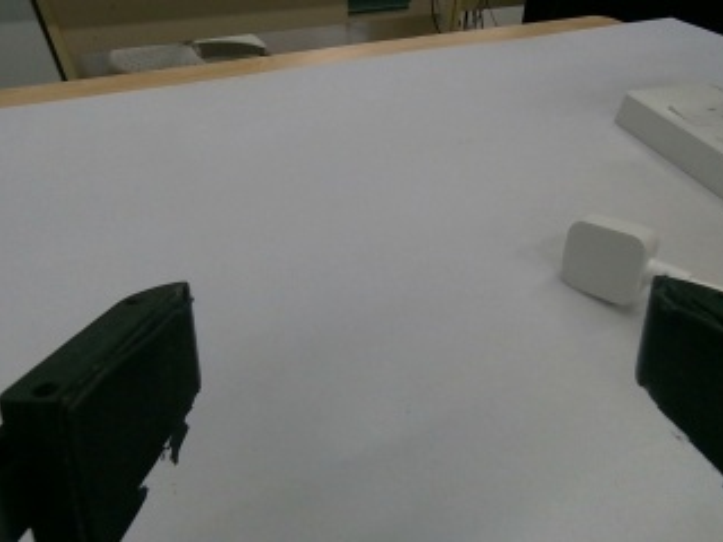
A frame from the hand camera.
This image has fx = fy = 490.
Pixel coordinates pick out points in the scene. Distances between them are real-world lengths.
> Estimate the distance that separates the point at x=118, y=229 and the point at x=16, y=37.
121.5cm
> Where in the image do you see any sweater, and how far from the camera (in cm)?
no sweater in view
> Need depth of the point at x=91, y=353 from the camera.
6.6cm
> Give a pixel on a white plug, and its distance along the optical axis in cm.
x=611, y=260, 22.2cm
